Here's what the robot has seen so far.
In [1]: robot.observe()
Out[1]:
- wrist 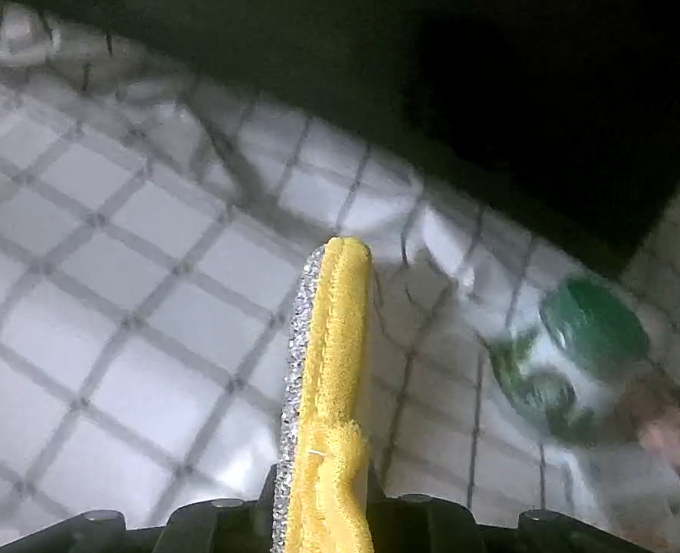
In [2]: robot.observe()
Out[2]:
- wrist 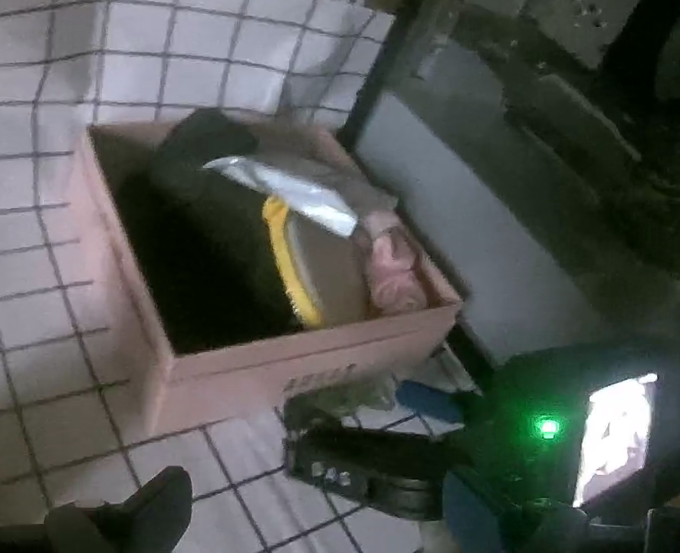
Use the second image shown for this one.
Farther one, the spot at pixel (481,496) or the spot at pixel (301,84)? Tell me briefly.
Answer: Probably the spot at pixel (301,84).
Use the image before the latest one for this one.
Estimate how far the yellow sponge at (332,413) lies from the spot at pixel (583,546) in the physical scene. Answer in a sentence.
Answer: I'd say 0.046m.
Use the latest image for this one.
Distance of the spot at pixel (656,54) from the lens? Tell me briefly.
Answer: 0.276m.
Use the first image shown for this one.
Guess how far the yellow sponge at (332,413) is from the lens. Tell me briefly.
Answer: Roughly 0.094m from the viewpoint.
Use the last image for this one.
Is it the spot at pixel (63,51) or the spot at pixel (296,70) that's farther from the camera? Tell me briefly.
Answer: the spot at pixel (296,70)
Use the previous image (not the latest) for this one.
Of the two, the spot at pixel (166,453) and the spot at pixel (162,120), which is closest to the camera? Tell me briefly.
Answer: The spot at pixel (166,453), I think.
